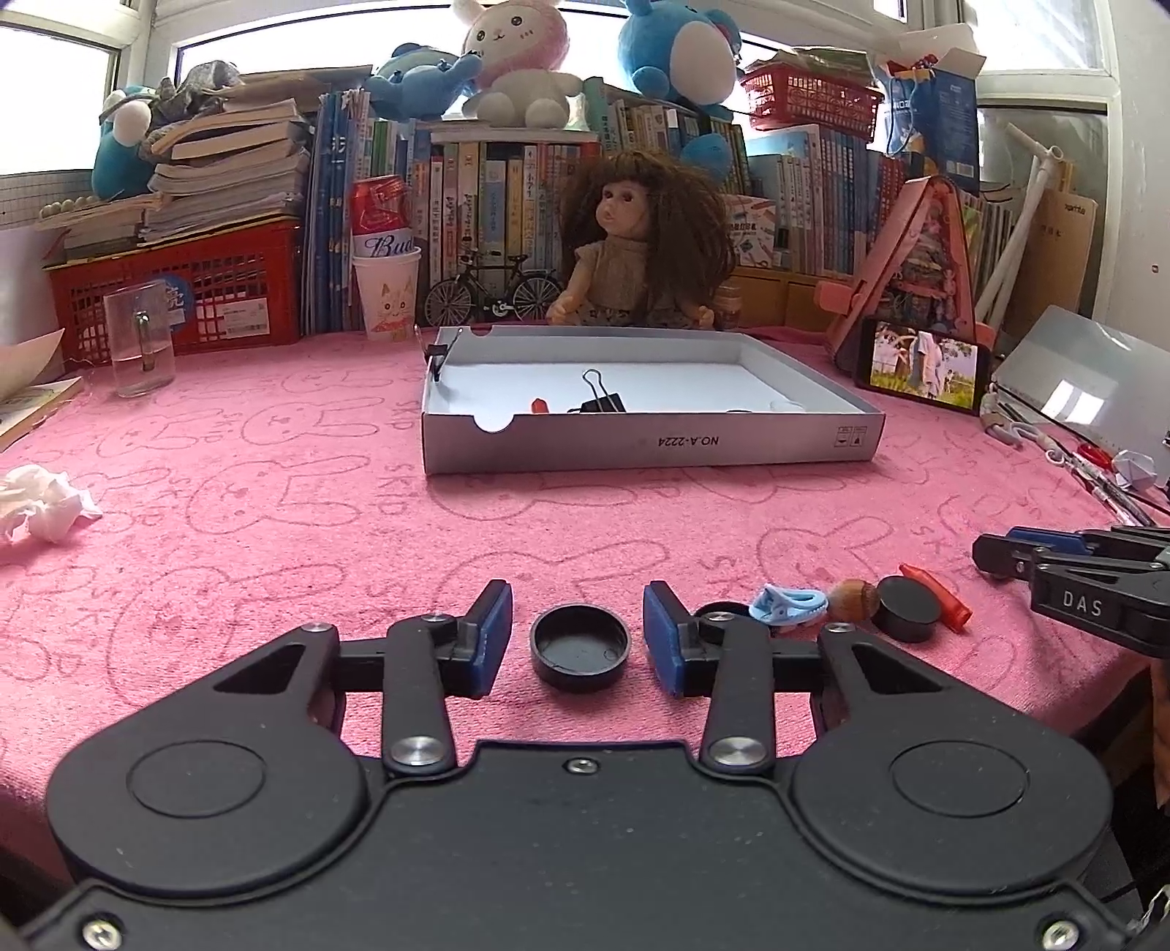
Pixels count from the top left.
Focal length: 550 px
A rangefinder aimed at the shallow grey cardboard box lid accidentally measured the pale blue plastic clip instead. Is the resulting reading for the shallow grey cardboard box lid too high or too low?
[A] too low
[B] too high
A
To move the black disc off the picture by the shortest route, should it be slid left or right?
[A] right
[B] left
A
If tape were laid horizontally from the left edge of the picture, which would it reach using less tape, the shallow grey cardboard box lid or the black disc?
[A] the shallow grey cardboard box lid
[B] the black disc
A
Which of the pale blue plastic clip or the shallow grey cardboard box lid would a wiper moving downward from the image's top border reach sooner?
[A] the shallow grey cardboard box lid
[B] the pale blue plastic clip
A
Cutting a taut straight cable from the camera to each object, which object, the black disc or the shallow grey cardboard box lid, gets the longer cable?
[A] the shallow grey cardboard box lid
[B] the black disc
A
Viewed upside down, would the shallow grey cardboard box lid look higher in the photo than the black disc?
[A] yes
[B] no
B
